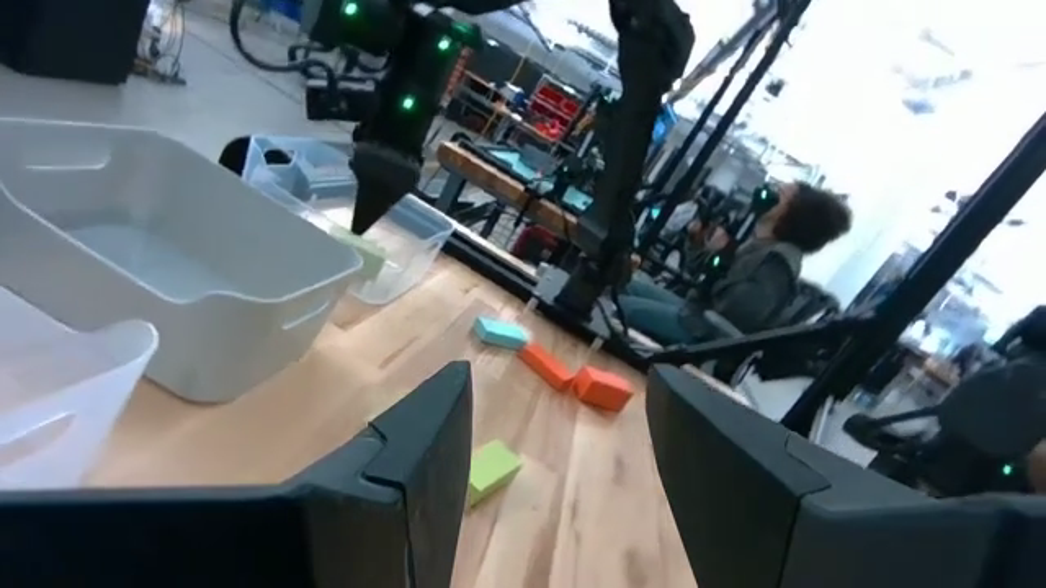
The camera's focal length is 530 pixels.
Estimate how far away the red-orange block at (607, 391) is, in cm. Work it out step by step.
Physical span ≈ 6.3 cm
Edges: (574, 380), (629, 398)
Apparent span = √((629 − 574)² + (398 − 380)²) = 58 px
Depth = focal length × physical span ÷ apparent span = 530 × 6.3 ÷ 58 = 57.6 cm
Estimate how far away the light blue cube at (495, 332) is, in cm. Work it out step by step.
Physical span ≈ 6.2 cm
Edges: (475, 328), (528, 340)
Apparent span = √((528 − 475)² + (340 − 328)²) = 54 px
Depth = focal length × physical span ÷ apparent span = 530 × 6.2 ÷ 54 = 60.9 cm
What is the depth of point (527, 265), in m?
0.846
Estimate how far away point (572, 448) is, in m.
0.471
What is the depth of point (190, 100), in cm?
343.7
